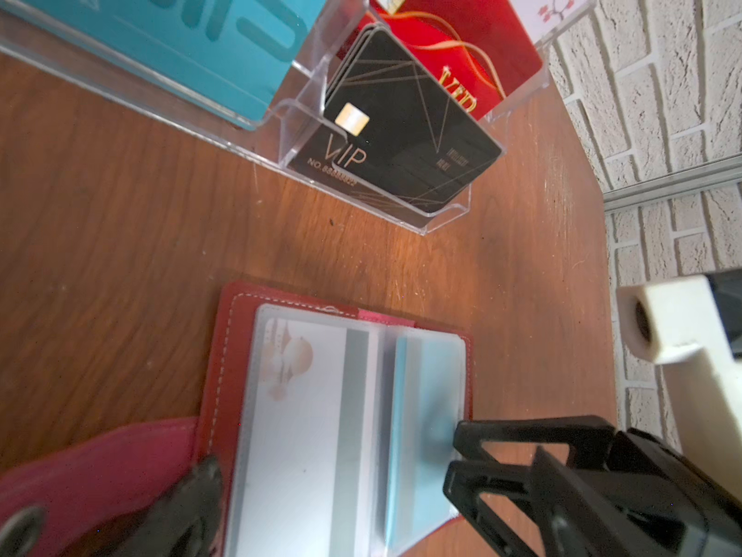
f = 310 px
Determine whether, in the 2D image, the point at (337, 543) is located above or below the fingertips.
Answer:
In the 2D image, the point at (337, 543) is below the fingertips.
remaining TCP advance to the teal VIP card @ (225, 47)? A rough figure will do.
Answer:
Looks like 5 centimeters.
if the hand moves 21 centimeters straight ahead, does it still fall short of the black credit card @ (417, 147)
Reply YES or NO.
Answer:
NO
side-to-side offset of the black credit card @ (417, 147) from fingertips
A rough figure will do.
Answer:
Best guess: 2 centimeters right.
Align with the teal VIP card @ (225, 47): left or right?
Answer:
The answer is left.
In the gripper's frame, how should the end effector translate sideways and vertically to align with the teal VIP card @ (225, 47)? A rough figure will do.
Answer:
Move 4 centimeters left and 11 centimeters up.
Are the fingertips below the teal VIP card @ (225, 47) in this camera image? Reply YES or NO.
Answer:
YES.
